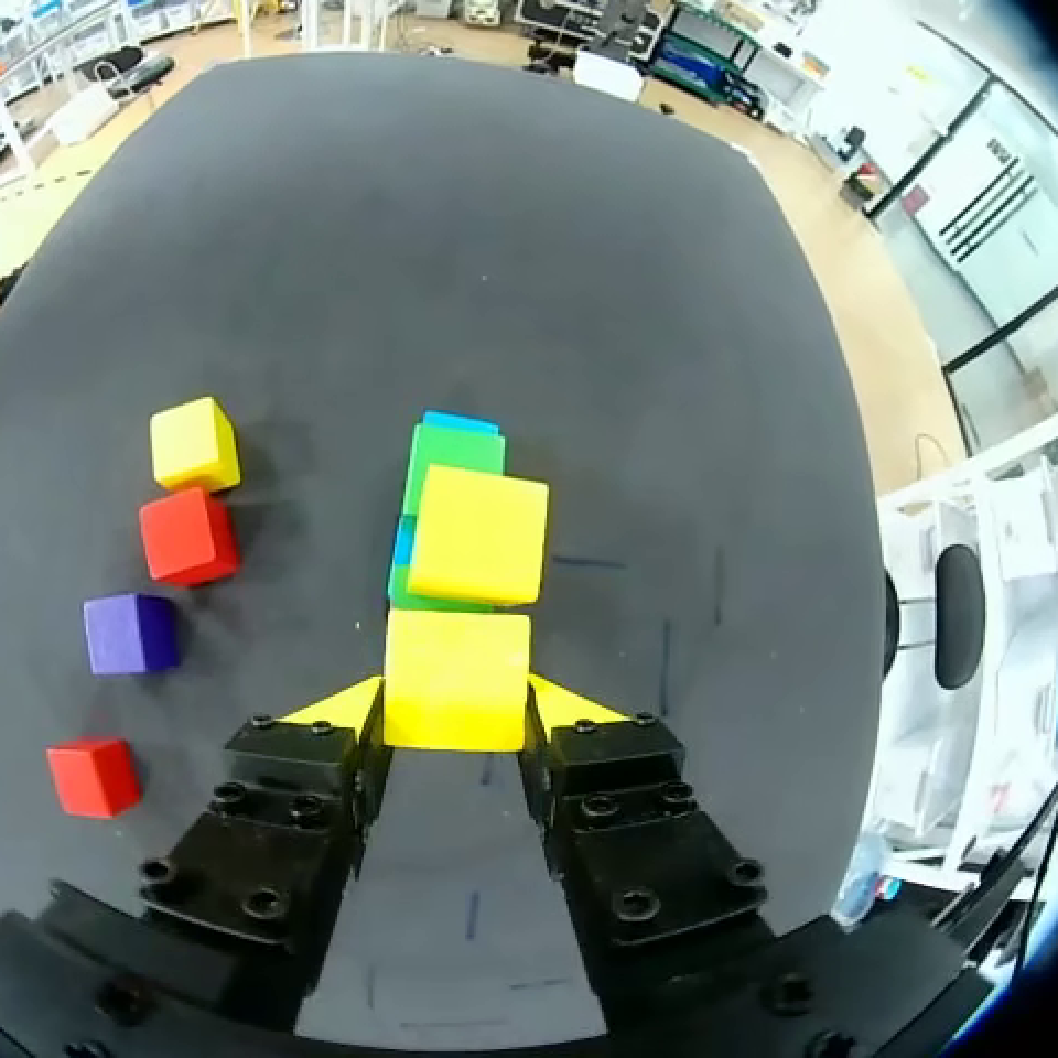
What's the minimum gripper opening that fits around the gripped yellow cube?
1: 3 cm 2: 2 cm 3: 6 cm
1
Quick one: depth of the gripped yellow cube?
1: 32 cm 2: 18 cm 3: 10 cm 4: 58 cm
3
